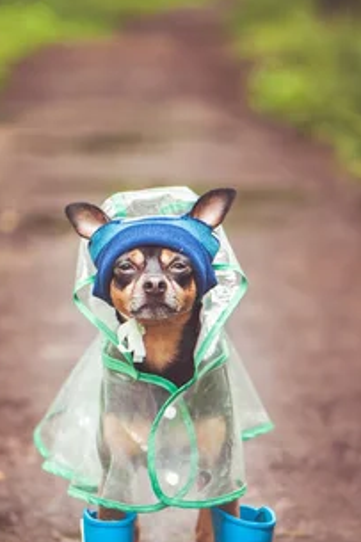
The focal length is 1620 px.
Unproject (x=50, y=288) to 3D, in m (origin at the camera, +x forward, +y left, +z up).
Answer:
(9.49, 0.76, -0.10)

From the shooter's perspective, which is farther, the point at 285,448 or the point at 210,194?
the point at 285,448

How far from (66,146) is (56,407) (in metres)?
10.5

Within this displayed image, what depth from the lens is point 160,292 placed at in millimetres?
4019

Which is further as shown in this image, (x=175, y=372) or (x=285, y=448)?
(x=285, y=448)

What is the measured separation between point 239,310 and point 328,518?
3.26m

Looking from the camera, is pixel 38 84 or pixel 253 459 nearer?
pixel 253 459

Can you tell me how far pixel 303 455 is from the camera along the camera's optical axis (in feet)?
21.1

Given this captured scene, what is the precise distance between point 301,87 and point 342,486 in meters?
11.6

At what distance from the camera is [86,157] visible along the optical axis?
14323 millimetres

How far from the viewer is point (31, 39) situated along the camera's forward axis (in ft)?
80.4

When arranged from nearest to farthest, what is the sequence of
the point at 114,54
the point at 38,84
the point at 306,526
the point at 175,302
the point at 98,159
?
the point at 175,302 < the point at 306,526 < the point at 98,159 < the point at 38,84 < the point at 114,54

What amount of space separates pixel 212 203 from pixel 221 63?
18922mm

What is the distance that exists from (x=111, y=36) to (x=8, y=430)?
20806mm

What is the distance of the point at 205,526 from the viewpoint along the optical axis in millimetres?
4786

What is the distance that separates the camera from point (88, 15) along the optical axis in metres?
28.7

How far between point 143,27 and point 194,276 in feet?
86.1

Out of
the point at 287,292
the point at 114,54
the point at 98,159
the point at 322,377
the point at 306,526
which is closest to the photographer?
the point at 306,526

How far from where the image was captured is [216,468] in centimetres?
437

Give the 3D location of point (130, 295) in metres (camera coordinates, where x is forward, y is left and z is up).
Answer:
(4.05, 0.12, -0.06)

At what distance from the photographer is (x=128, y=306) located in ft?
13.3

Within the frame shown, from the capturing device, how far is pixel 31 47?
23.9m

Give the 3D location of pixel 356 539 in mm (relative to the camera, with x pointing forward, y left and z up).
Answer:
(5509, -596, -910)
